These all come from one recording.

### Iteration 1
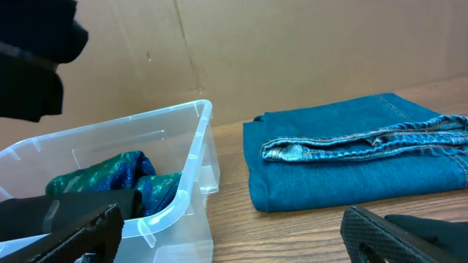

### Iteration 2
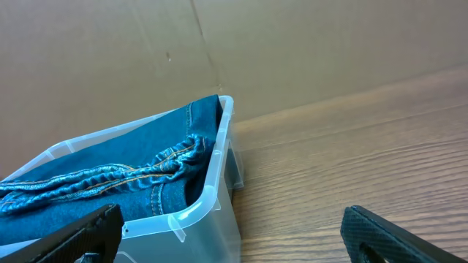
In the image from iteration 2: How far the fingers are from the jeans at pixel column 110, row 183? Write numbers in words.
Twenty centimetres.
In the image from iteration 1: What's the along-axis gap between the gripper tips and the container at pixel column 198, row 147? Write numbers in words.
Seventeen centimetres.
